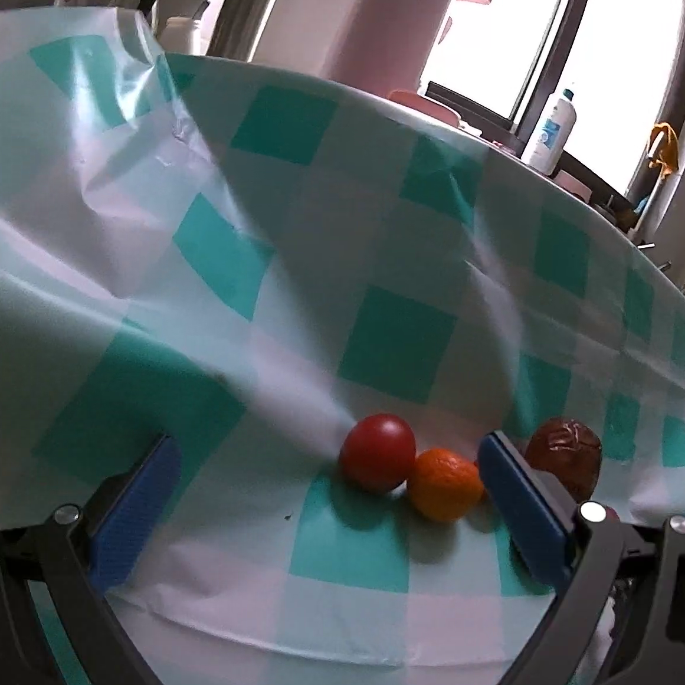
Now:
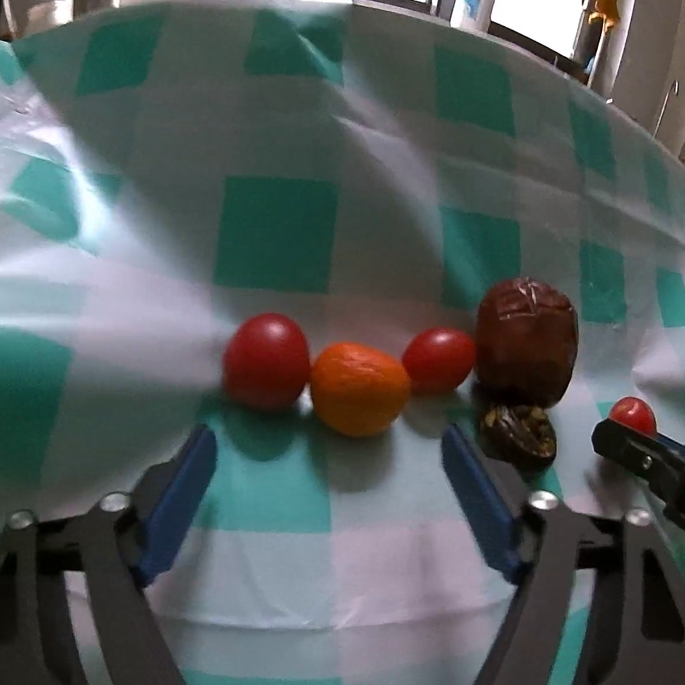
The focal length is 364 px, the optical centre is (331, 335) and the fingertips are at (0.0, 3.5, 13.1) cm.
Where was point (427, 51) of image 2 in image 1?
[536, 211]
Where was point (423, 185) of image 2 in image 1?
[512, 330]
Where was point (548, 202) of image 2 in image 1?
[595, 356]
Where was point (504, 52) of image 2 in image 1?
[590, 219]
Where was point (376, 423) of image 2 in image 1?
[454, 514]
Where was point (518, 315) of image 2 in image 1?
[563, 448]
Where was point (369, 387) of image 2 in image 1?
[463, 486]
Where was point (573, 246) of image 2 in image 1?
[604, 395]
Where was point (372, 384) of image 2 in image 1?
[465, 484]
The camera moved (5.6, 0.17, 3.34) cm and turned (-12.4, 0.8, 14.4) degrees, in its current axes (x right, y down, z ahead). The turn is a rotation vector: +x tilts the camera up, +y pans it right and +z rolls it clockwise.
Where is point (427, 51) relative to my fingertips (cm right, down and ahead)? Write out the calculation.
Match in image 1: (536, 211)
Lens distortion: too large to triangulate
Depth ≈ 16.7 cm
Right of the camera ≈ 5.9 cm
Down from the camera ≈ -17.5 cm
Offset = (right, down, depth) − fingertips = (5.9, -17.5, 16.7) − (0.0, 3.5, 13.1) = (5.9, -21.0, 3.6) cm
Between the fingers? no
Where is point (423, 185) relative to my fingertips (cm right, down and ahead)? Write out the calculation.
Match in image 1: (512, 330)
Lens distortion: too large to triangulate
Depth ≈ 17.9 cm
Right of the camera ≈ 4.9 cm
Down from the camera ≈ -8.1 cm
Offset = (right, down, depth) − fingertips = (4.9, -8.1, 17.9) − (0.0, 3.5, 13.1) = (4.9, -11.6, 4.8) cm
Between the fingers? no
